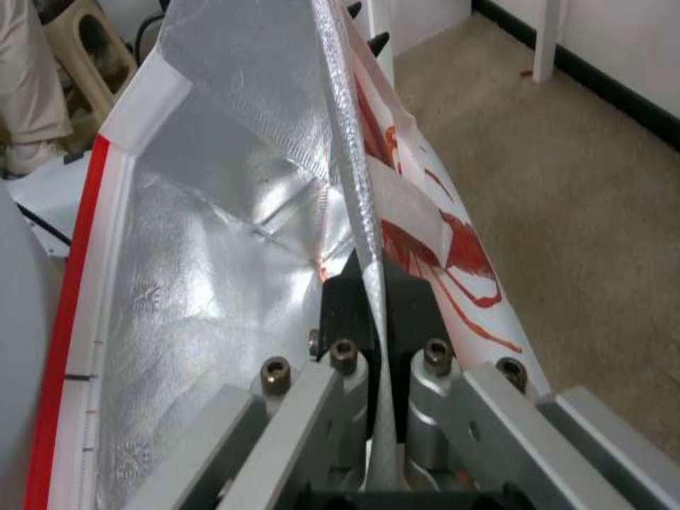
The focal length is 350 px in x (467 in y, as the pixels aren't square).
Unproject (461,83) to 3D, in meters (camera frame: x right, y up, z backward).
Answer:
(0.425, 0.453, -1.186)

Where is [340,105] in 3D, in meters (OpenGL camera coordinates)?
(0.000, 0.042, -0.127)

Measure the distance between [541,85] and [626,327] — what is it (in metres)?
0.661

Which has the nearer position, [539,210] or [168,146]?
[168,146]

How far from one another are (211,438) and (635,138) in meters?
1.168

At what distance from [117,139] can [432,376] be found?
280 millimetres

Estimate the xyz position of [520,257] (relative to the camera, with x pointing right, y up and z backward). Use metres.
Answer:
(0.425, -0.001, -0.801)

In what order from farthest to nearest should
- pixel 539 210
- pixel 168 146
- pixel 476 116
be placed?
pixel 476 116 > pixel 539 210 > pixel 168 146

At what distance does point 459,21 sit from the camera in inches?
54.40

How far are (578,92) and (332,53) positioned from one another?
118.6cm

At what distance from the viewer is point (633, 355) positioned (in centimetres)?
63.9

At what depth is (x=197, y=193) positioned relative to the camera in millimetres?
298

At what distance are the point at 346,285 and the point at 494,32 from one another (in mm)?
1463

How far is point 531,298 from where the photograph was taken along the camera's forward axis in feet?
2.441

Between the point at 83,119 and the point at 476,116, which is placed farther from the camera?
the point at 83,119

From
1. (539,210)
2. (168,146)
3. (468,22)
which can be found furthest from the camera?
(468,22)

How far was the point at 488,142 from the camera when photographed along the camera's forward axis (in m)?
1.016

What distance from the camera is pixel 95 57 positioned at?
1.539m

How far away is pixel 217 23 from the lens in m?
0.224

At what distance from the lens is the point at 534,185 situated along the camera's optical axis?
0.897 m

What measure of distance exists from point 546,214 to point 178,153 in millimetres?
858

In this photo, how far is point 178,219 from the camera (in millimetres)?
281
